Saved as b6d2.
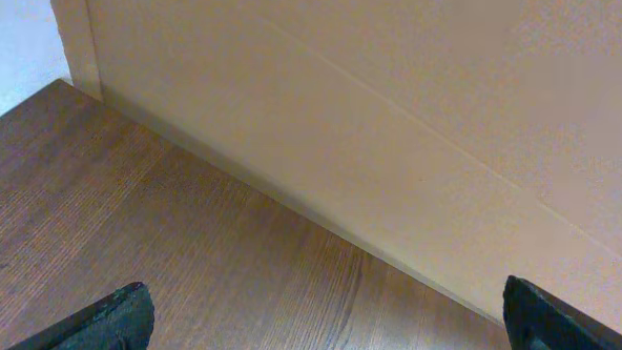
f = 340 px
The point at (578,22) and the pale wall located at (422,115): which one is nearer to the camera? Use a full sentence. In the comparison between the point at (578,22) and the pale wall located at (422,115), the closer to the camera is the point at (578,22).
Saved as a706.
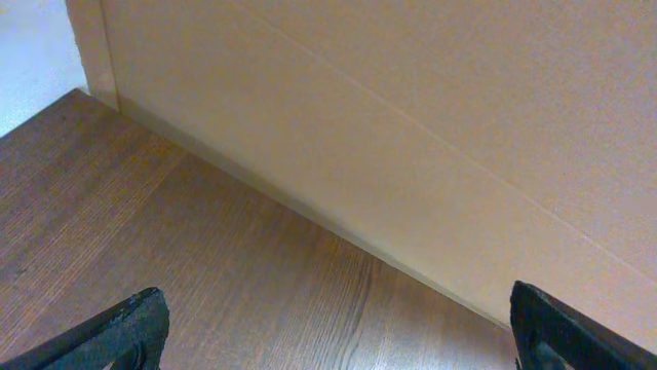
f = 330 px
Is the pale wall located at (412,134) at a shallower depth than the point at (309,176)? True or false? true
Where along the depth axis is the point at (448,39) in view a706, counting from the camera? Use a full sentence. The estimated depth of the point at (448,39) in view a706 from the camera is 0.243 m.
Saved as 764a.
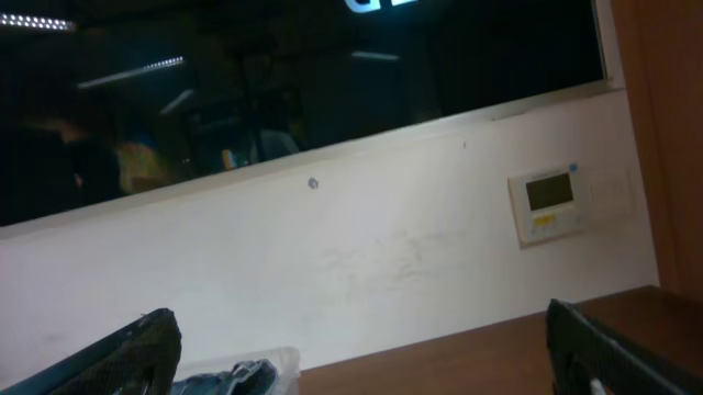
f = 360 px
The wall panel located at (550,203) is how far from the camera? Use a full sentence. The wall panel located at (550,203) lies at roughly 0.640 m from the camera.
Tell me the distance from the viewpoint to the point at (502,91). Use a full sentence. Relative to the camera, the point at (502,91) sits at a depth of 0.660 m.
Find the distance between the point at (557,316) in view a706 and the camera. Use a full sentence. The distance between the lens and the point at (557,316) in view a706 is 0.071 m.
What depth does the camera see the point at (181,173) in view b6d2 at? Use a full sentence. The camera sees the point at (181,173) in view b6d2 at a depth of 0.389 m.
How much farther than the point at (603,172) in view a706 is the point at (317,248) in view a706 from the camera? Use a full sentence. From the camera, the point at (317,248) in view a706 is more distant than the point at (603,172) in view a706 by 0.139 m.
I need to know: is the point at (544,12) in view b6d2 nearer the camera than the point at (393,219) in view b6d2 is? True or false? true
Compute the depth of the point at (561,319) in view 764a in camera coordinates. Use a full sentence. From where the picture was taken, the point at (561,319) in view 764a is about 0.087 m away.
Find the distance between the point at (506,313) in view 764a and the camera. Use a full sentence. The range from the camera to the point at (506,313) in view 764a is 0.657 m.
